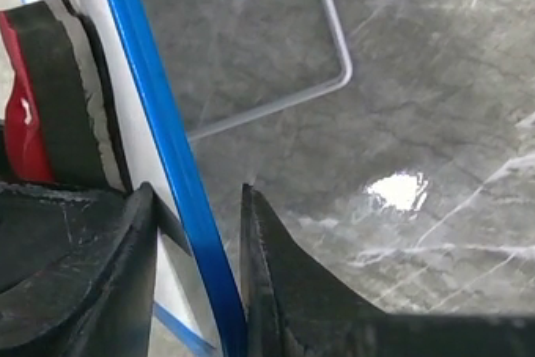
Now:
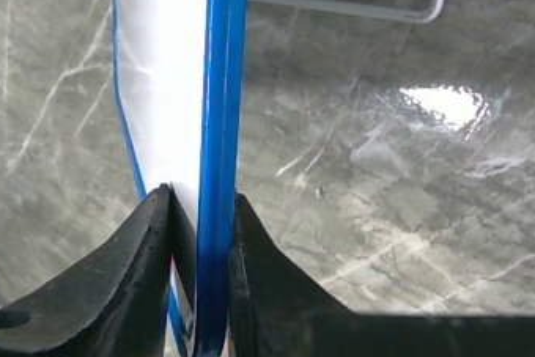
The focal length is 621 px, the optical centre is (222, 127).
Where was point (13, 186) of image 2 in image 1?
out of view
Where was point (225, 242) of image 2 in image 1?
on the gripper
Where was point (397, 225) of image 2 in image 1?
hidden
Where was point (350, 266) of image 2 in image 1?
hidden
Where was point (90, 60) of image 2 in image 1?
hidden
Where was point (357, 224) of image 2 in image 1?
hidden
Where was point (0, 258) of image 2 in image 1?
out of view
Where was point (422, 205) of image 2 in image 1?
hidden
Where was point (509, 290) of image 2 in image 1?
out of view
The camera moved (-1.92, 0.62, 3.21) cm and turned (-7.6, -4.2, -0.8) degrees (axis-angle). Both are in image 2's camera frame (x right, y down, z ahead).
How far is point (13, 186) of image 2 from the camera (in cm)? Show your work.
In image 1: out of view, so can't triangulate
Estimated depth ~ 43.4 cm
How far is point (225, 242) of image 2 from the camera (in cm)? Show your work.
In image 1: it moves with the camera, so can't triangulate
Estimated depth ~ 11.7 cm
